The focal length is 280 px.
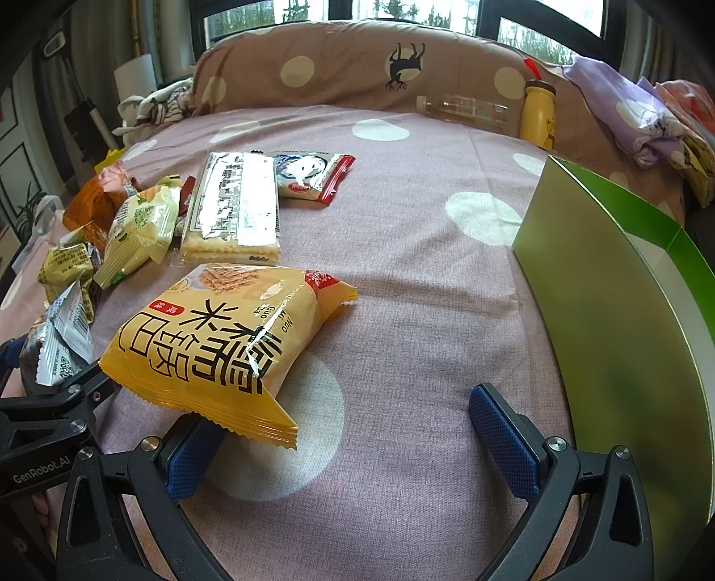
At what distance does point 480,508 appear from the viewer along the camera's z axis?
75 millimetres

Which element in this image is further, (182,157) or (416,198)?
(182,157)

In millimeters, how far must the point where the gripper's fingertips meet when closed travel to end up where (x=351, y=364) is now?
19

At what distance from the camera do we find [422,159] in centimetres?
24.0

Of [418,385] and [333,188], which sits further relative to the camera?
[333,188]

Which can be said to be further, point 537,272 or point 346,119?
point 346,119

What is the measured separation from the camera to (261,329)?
0.078 metres

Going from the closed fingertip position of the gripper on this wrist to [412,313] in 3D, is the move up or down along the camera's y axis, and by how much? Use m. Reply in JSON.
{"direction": "up", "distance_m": 0.033}

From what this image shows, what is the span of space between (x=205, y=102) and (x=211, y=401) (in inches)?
25.41

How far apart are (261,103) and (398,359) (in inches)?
22.26

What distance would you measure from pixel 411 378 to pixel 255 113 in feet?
1.525

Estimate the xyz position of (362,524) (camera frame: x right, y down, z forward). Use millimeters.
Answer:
(2, 76, 74)

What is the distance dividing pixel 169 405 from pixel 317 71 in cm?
56.4

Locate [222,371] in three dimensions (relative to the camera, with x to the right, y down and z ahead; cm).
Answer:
(-3.5, 1.7, 6.5)

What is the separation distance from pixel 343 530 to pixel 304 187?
0.653ft

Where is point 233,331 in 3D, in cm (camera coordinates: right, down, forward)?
(-3.6, 0.8, 7.6)

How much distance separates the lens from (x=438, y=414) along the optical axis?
3.98 inches

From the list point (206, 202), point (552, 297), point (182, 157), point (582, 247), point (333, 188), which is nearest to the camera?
point (582, 247)

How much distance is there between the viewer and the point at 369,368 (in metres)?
0.114

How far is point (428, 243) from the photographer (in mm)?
163

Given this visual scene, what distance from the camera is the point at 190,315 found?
0.080 metres

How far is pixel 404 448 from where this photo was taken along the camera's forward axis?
0.092 meters

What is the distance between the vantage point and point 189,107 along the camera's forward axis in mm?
418

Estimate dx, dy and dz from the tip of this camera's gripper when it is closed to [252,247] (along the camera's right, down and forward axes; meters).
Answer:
(-0.055, -0.067, 0.005)

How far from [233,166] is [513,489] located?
22.9 cm

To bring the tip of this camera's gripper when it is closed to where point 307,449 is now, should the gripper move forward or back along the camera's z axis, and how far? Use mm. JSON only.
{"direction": "back", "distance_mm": 37}

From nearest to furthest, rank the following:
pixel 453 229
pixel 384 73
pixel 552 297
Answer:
pixel 552 297 < pixel 453 229 < pixel 384 73
